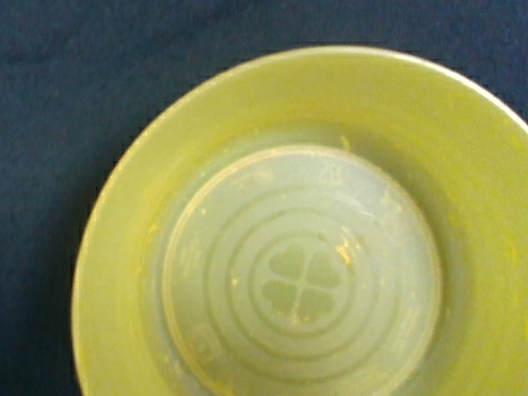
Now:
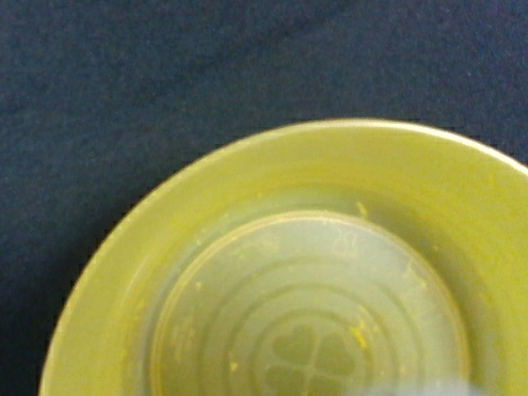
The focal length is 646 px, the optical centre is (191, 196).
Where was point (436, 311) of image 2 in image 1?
[411, 231]
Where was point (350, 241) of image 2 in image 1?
[335, 171]
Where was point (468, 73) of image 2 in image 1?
[438, 22]
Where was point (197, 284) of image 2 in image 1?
[202, 211]
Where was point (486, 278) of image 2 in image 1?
[453, 198]
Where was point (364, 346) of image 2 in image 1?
[348, 262]
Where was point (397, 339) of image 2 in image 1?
[377, 256]
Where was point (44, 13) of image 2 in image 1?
out of view
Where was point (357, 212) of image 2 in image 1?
[341, 145]
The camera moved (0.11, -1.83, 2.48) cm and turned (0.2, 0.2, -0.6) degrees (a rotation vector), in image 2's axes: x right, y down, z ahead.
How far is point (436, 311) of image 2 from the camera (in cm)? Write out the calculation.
Match in image 1: (411, 231)
Lens distortion: small
With the camera's turn undone = (411, 231) rotated by (-0.2, -0.2, 0.6) degrees = (408, 236)
Disparity in y = 236 - 311 = -75 px
Pixels from centre = 236 - 196 = 40 px
Depth = (focal length * move down - pixels from centre * move ahead) / disparity = (646 * (-1.83) - 40 * 2.48) / (-75) = (-1182.18 - 99.2) / (-75) = -1281.38 / (-75) = 17.1 cm
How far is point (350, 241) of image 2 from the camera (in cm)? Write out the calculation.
Match in image 1: (335, 171)
Lens distortion: small
With the camera's turn undone = (335, 171) rotated by (-0.2, -0.2, 0.6) degrees = (333, 175)
Disparity in y = 175 - 241 = -66 px
Pixels from centre = 175 - 196 = -21 px
Depth = (focal length * move down - pixels from centre * move ahead) / disparity = (646 * (-1.83) - (-21) * 2.48) / (-66) = (-1182.18 - (-52.08)) / (-66) = -1130.1 / (-66) = 17.1 cm
